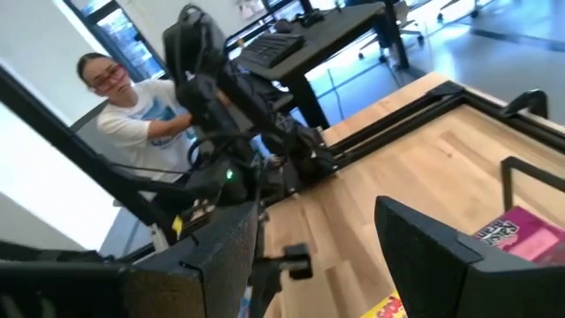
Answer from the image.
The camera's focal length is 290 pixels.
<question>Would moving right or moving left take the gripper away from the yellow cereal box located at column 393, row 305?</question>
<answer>Left</answer>
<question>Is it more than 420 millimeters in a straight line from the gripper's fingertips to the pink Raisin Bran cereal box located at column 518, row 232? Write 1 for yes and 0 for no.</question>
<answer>0</answer>
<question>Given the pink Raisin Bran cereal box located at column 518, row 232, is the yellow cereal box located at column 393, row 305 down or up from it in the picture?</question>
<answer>Down</answer>
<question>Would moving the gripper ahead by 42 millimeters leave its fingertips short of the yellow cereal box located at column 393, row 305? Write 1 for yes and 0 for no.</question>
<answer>1</answer>
